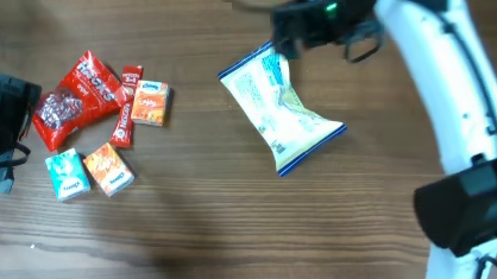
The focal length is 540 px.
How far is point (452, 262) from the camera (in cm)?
55.4
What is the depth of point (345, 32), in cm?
65.4
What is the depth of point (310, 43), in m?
0.653
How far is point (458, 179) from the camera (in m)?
0.451
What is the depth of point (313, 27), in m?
0.658
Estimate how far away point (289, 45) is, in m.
0.675
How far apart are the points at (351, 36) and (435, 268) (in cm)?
29.2
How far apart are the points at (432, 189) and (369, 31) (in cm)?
25.1
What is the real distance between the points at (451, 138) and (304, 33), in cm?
24.1
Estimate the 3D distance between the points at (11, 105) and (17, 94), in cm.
2.4
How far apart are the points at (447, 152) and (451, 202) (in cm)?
4.6
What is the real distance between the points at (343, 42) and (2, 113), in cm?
41.9
